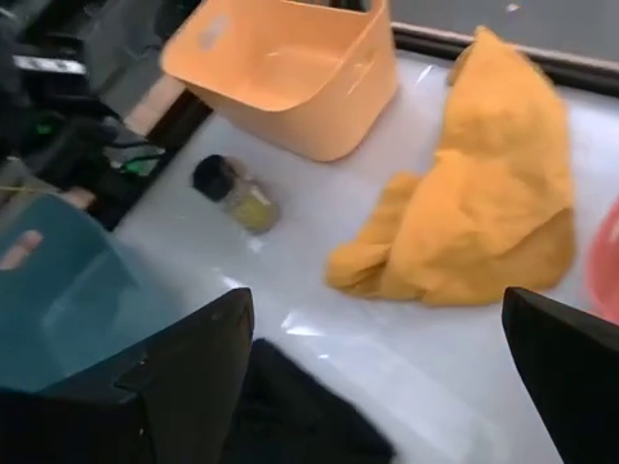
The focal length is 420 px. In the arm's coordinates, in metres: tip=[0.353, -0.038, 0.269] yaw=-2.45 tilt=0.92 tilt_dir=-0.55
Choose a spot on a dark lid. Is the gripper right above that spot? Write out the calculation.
Dark lid: pixel (213, 175)
Going straight down, the gripper lands at: (490, 408)
Gap right in the picture ≈ -0.222 m
Gap up in the picture ≈ 0.212 m
Picture right, in the arm's axes = (cos(yaw), sin(yaw)) = (cos(-2.45), sin(-2.45)) = (-0.770, -0.638)
Picture up, in the arm's axes = (-sin(yaw), cos(yaw)) = (0.638, -0.770)
Move = gap right * picture right + gap up * picture up = -0.222 * (-0.770, -0.638) + 0.212 * (0.638, -0.770) = (0.306, -0.022) m
Target = tip + move = (0.353, -0.038) + (0.306, -0.022) = (0.659, -0.060) m
Length of the move = sqrt(0.306^2 + (-0.022)^2) = 0.307 m
Lined up (within 0.02 m)? 0.307 >= 0.02, so no
